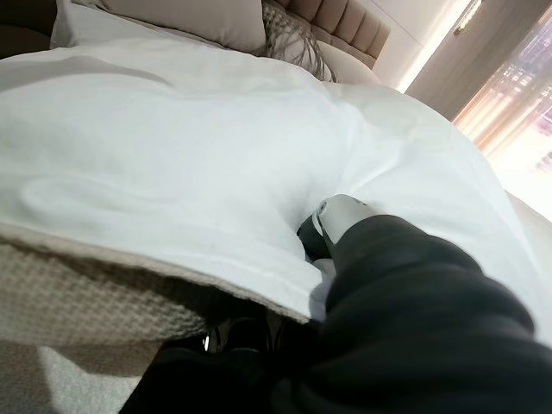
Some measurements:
- distance camera the surface at (x=219, y=40)
In m, please. Return JSON.
- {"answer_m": 0.93}
- Can you tell how far the surface at (x=400, y=77) is from the camera in m? Return JSON.
- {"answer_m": 2.34}
- When you look at this picture and think about how far things are from the camera, which would you say is nearer, the surface at (x=264, y=52) or the surface at (x=378, y=39)? Return JSON.
- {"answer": "surface at (x=264, y=52)"}
- Now find how far the surface at (x=219, y=40) is from the surface at (x=264, y=52). In m, please. Return JSON.
- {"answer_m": 0.20}
- How far away from the viewer does the surface at (x=332, y=20) sit in m? Return JSON.
- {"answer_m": 1.47}
- How far into the scene is the surface at (x=354, y=35), counting from the camera in m? Return JSON.
- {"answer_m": 1.62}
- Can you tell how far the surface at (x=12, y=17) is from the camera in m? Return JSON.
- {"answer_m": 0.73}
- Measure the straight-line distance from the surface at (x=354, y=35) to the surface at (x=332, y=20). In m, please. Return JSON.
- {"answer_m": 0.22}
